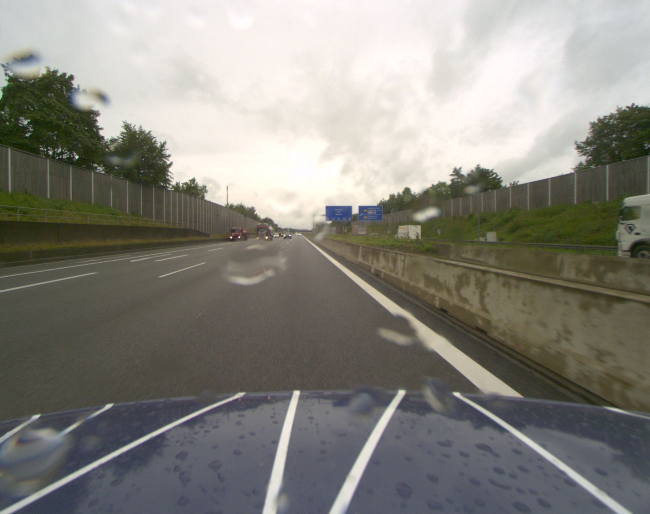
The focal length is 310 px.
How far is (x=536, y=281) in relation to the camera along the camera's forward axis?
9.41m

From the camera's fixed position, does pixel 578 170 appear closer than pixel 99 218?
No

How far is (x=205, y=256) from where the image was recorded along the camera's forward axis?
2314 centimetres

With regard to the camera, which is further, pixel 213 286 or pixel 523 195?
pixel 523 195

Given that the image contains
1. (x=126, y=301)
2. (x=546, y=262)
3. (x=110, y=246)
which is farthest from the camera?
(x=110, y=246)

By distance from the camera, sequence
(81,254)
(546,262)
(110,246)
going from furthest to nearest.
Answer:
(110,246)
(81,254)
(546,262)

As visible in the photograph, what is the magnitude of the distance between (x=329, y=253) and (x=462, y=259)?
10.2 metres

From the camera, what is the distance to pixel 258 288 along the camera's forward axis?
9.40m

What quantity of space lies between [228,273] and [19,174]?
2631 centimetres

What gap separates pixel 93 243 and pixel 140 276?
1789 cm

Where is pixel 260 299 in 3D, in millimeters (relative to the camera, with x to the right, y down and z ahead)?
(-1720, 1062, 7959)

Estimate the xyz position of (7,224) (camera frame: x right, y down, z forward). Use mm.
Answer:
(-20521, -2051, 18095)

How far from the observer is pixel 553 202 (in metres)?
45.0

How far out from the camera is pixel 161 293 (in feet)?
28.7

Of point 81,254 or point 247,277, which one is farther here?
point 81,254

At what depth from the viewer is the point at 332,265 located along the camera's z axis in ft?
50.2

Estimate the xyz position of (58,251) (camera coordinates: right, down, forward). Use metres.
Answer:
(-19.50, -0.42, 20.89)

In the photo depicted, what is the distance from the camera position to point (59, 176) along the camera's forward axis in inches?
1123

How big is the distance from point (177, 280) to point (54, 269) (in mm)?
11015

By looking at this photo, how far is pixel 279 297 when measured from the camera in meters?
8.07

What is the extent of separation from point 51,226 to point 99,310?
2160 centimetres

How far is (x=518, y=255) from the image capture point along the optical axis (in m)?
10.3

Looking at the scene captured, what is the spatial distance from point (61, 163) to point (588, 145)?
59.2 metres
